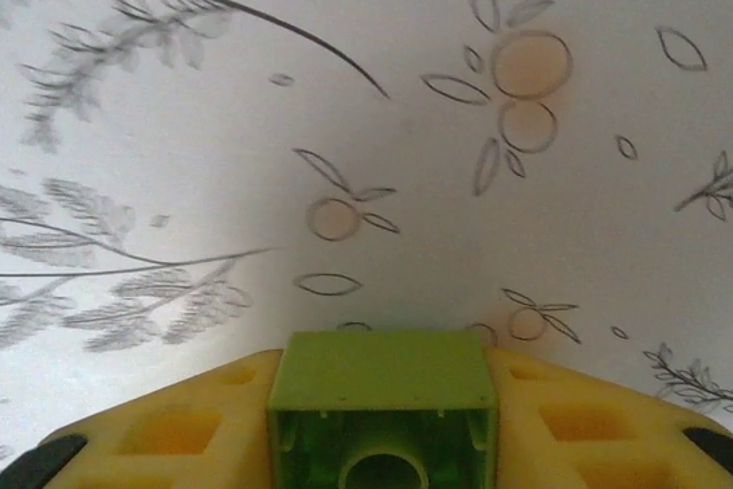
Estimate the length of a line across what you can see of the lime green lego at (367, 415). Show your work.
Physical size ≈ 3.2 cm
Opposite edges: (269, 415), (497, 415)
Size in the image = 497 - 269 = 228 px
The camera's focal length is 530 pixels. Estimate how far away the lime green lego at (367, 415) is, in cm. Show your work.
Depth = focal length * physical size / size in the image = 530 * 3.2 / 228 = 7.4 cm
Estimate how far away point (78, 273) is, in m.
0.097
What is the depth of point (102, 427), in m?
0.065
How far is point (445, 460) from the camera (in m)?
0.077
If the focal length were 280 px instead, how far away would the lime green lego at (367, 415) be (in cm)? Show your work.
Depth = focal length * physical size / size in the image = 280 * 3.2 / 228 = 3.9 cm
